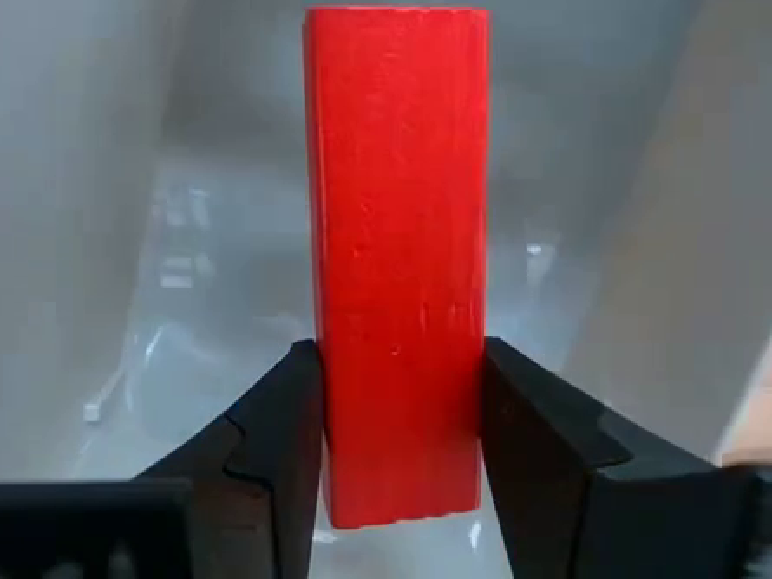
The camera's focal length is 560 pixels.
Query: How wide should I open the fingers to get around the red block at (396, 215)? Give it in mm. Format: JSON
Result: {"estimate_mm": 29}
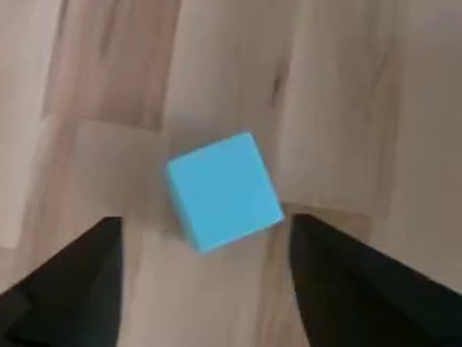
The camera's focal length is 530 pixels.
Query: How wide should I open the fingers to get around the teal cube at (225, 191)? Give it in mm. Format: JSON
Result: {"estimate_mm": 32}
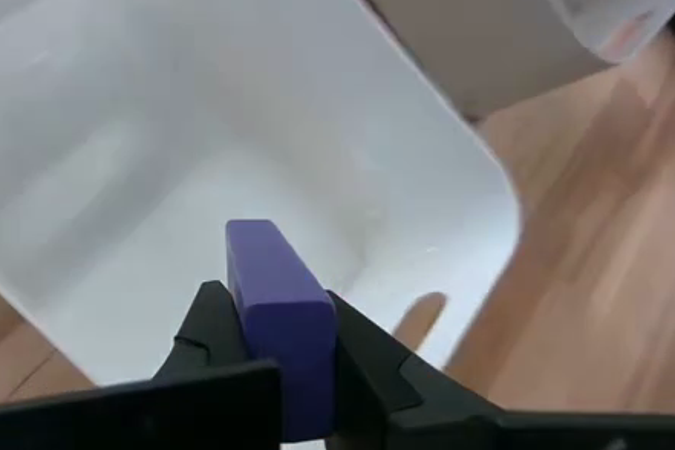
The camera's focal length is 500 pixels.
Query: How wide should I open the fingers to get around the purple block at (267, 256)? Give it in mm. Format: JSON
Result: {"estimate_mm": 14}
